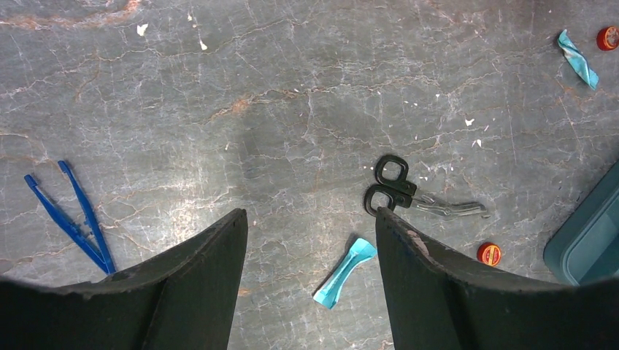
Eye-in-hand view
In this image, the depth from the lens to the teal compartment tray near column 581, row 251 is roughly 37.8 cm.
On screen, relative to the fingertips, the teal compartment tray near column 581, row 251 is lower.
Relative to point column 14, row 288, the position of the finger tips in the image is higher.
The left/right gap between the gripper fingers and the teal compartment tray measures 32.5 cm to the right.
